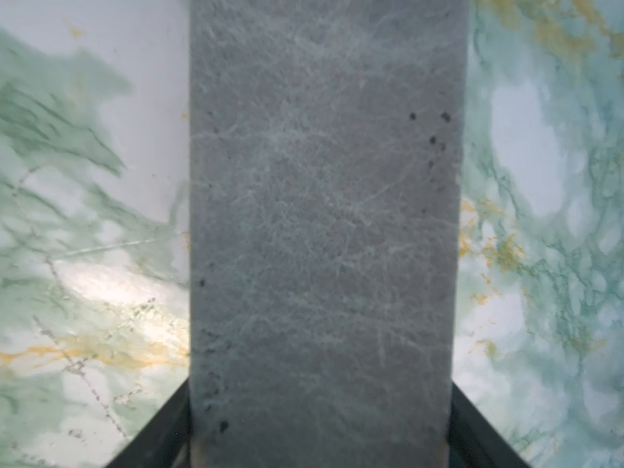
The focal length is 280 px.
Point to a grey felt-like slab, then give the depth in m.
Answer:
[324,197], 0.065 m

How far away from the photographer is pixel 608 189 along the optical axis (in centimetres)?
17.8

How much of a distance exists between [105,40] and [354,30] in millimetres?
84

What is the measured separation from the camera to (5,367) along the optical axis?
0.350 feet

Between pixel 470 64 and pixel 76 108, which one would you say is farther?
pixel 470 64

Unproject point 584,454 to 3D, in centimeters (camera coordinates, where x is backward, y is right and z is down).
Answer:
(-26.6, 24.7, 18.8)

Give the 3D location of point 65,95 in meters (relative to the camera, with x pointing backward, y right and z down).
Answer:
(-0.090, -0.081, -0.042)

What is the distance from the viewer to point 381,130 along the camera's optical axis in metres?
0.061

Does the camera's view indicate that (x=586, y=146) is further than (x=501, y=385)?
No

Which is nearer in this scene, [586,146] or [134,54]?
[134,54]

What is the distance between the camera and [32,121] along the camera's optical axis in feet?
0.292

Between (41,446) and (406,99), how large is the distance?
0.176 metres

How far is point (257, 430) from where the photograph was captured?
0.074 m

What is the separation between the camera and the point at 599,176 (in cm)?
17.2

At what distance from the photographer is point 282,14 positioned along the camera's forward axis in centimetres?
5.8

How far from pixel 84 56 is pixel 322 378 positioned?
0.385 feet

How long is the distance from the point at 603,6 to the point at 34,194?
0.885 ft

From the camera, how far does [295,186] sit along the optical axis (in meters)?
0.064
